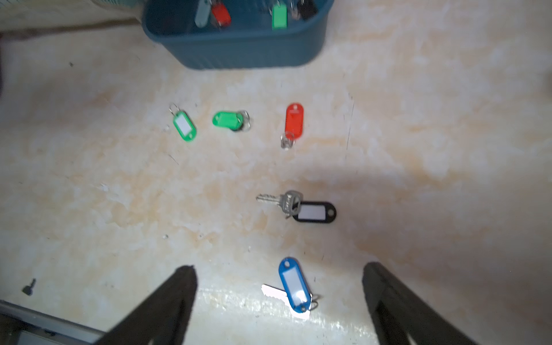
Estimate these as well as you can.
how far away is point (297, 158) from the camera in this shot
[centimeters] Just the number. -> 23.5
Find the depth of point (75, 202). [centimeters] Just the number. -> 28.2
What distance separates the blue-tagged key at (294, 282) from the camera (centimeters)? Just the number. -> 19.8
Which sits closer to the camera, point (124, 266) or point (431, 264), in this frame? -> point (431, 264)
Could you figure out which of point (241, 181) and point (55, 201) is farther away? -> point (55, 201)
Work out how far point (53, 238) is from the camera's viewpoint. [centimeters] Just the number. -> 27.4
